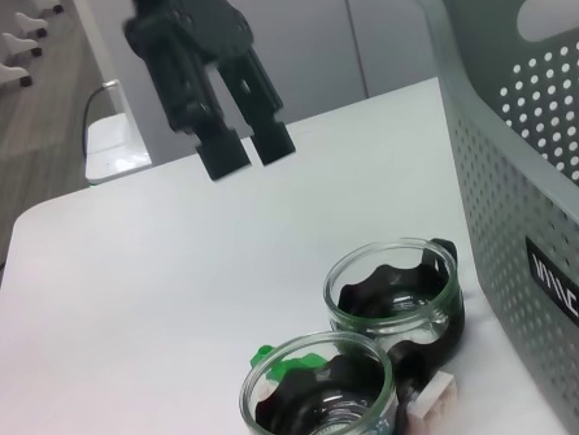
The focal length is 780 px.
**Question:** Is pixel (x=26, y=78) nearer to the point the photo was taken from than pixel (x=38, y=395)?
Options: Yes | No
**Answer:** No

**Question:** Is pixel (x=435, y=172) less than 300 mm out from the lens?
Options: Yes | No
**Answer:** No

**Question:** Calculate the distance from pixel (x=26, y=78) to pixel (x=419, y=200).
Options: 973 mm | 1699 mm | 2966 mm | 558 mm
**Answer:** 2966 mm

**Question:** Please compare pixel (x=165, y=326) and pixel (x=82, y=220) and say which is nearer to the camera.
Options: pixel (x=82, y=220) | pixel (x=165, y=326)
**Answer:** pixel (x=165, y=326)

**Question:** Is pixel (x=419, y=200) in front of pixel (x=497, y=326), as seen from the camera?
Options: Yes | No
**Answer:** No

